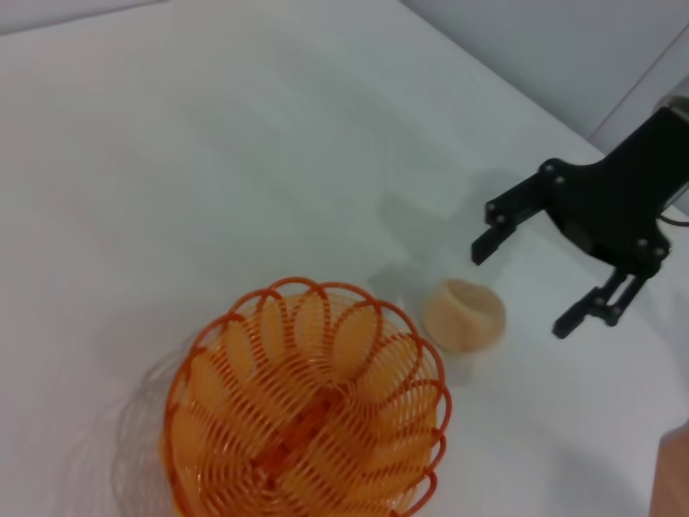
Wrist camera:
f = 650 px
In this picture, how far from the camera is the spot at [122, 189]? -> 42.8 cm
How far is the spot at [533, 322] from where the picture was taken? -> 54.3 cm
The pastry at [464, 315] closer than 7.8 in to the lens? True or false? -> false
